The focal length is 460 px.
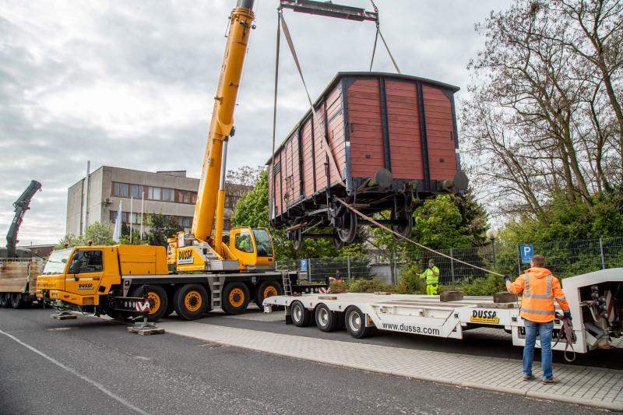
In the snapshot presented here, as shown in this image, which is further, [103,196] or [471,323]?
[103,196]

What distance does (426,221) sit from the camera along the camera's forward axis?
74.9ft

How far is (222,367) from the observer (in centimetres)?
680

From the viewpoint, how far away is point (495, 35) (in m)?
16.0

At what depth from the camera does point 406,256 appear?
18.4 meters

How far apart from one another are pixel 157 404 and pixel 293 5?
7661 millimetres

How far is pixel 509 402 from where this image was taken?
4781 mm

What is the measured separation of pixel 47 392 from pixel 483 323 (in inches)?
228

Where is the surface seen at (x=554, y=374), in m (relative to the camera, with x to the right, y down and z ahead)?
(3.05, 2.10, 5.83)

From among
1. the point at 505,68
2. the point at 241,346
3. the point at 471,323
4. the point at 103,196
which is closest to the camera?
the point at 471,323

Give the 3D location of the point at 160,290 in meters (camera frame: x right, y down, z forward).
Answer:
(-4.32, 2.38, 13.23)

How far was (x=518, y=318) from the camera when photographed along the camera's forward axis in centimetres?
621

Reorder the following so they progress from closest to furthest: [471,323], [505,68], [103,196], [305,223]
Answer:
1. [471,323]
2. [305,223]
3. [505,68]
4. [103,196]

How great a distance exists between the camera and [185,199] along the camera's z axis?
167 feet

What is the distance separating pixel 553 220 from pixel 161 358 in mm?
13870

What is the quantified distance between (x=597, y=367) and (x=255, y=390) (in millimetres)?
4527

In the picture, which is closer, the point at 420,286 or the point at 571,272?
the point at 571,272

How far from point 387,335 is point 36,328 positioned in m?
9.03

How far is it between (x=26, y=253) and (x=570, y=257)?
25.8 m

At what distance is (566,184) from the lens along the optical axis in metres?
17.2

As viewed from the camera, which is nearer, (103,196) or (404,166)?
(404,166)

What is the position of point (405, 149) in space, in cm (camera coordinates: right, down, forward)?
(187, -116, 923)

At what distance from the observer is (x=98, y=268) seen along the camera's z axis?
12547 millimetres
